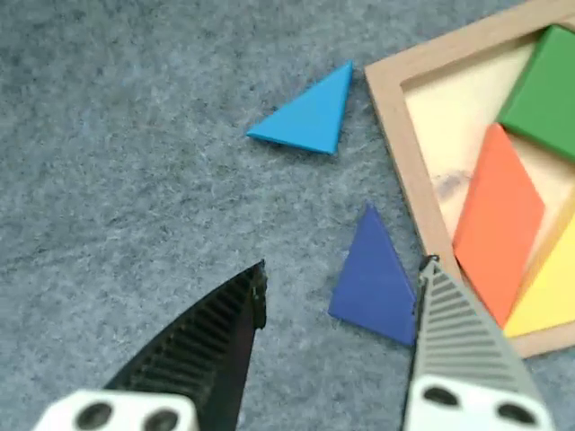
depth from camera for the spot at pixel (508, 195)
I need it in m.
Around 0.145 meters.

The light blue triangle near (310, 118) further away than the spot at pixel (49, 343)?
Nope.

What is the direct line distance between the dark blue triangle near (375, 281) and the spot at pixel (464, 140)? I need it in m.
Around 0.062 meters.

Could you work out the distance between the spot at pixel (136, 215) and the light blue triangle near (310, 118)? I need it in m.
Around 0.085 meters.

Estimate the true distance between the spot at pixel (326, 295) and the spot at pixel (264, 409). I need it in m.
Around 0.061 meters.

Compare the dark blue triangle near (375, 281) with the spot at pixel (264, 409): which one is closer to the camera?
The dark blue triangle near (375, 281).

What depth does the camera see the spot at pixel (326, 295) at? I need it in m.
Around 0.169 meters.

